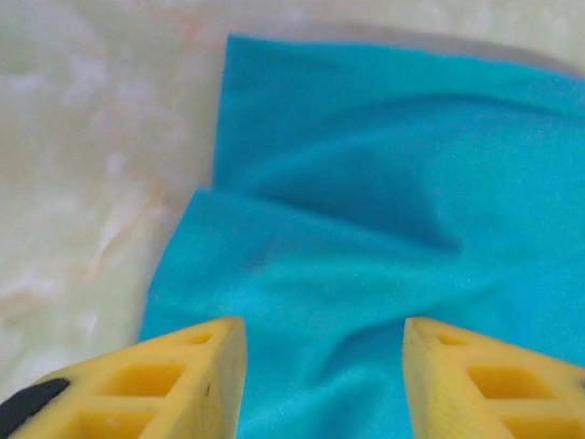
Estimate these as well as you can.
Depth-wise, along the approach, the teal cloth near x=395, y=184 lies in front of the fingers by 57 millimetres.
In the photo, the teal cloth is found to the right of the gripper.
